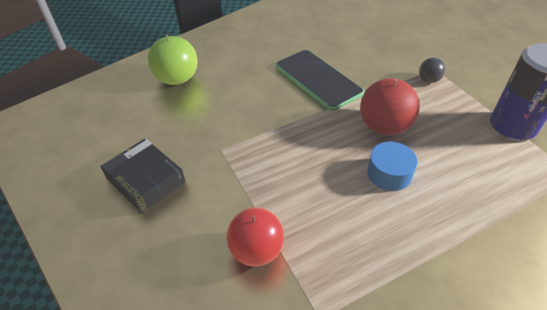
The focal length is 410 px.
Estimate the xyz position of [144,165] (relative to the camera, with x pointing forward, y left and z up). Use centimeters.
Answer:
(53.4, 16.9, -1.4)

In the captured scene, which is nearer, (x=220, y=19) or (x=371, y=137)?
(x=371, y=137)

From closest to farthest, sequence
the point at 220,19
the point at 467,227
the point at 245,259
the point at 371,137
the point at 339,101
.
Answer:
the point at 245,259, the point at 467,227, the point at 371,137, the point at 339,101, the point at 220,19

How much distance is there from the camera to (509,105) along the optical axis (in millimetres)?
558

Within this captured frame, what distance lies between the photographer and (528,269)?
45.4 centimetres

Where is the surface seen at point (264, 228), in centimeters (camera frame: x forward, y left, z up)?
(43.0, 1.0, -7.8)

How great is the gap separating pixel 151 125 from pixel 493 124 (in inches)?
19.96

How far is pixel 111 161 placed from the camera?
1.774ft

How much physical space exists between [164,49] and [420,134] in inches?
16.13

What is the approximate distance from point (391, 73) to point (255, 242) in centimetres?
42.1

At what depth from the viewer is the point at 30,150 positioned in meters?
0.60

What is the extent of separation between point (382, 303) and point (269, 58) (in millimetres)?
466

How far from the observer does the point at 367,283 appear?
447 millimetres

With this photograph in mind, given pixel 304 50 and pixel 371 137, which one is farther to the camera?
pixel 304 50

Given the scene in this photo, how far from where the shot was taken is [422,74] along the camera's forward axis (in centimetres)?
66.2

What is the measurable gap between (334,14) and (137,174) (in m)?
0.53

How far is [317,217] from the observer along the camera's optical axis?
506 millimetres

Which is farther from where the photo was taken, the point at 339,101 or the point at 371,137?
the point at 339,101

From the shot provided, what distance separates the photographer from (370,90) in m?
0.57

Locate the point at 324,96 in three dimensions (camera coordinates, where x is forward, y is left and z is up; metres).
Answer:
(0.649, -0.080, 0.092)

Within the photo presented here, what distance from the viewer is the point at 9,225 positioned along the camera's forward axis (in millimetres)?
1565

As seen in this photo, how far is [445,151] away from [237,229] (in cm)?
32.5

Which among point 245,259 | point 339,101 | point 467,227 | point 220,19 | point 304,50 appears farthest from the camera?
point 220,19
